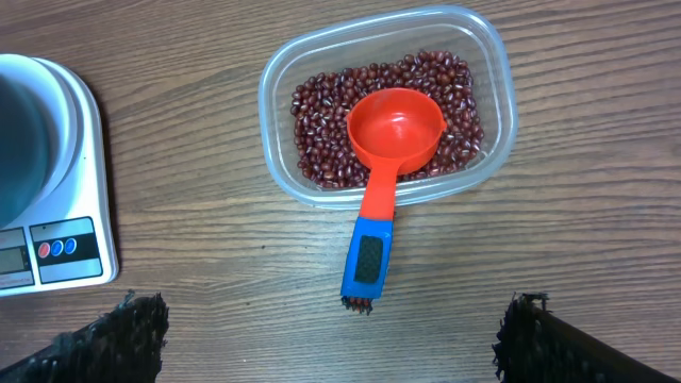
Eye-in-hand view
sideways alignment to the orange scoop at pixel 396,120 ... 4 centimeters right
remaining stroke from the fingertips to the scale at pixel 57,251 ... 19 centimeters
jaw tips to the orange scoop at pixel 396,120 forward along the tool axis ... 19 centimeters
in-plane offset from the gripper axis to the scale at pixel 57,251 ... 26 centimeters left, 11 centimeters down
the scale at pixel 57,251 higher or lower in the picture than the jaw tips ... higher
